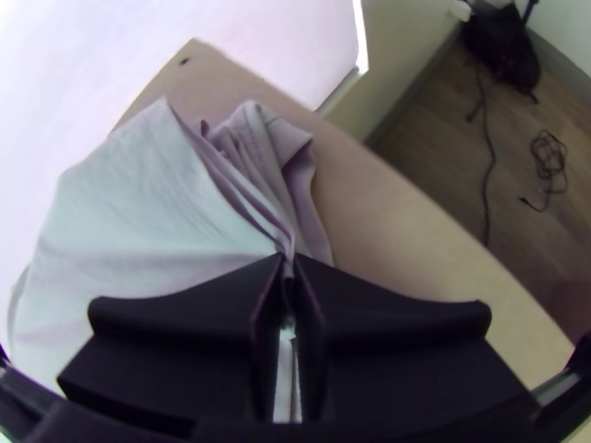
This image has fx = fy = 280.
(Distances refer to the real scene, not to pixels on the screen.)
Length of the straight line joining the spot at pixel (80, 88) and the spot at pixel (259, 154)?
Approximately 191 mm

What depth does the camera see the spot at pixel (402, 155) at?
Approximately 944 mm

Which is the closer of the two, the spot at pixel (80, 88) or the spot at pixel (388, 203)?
The spot at pixel (388, 203)

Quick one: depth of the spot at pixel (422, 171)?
Approximately 921 mm

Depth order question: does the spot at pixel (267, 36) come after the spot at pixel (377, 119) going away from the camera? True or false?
False

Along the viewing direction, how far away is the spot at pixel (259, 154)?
Approximately 114 mm

